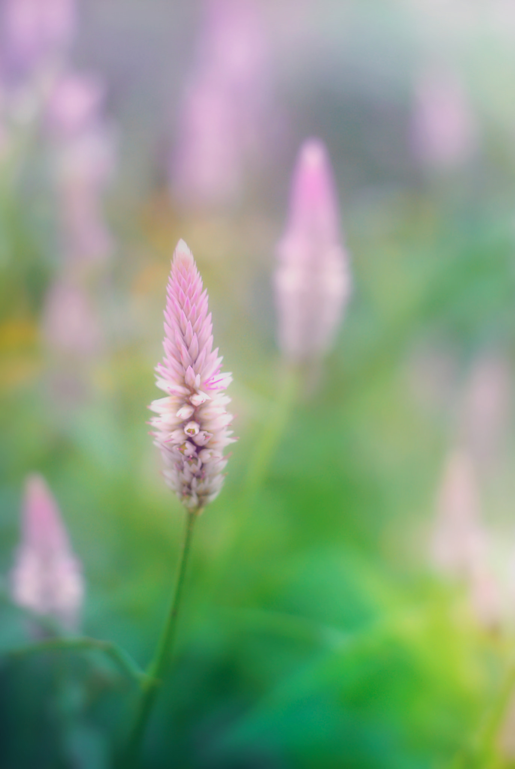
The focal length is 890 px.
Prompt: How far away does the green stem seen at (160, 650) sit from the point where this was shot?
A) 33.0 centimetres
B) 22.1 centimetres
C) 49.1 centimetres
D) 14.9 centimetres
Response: B)

